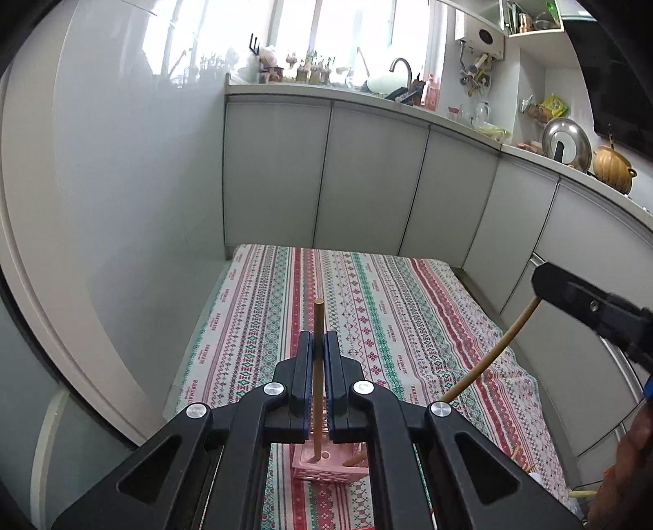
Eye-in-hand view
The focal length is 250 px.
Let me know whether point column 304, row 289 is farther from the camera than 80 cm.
Nope

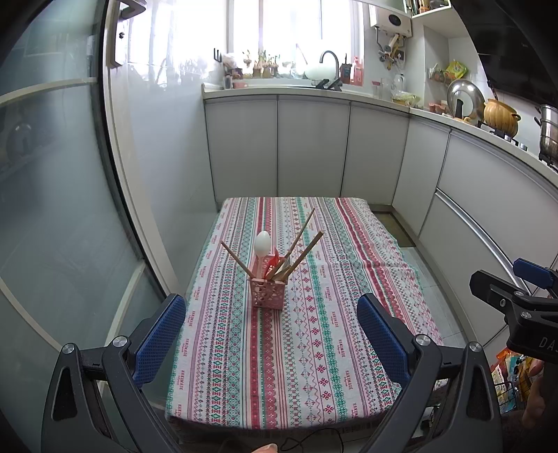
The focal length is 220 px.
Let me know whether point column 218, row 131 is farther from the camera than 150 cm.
Nope

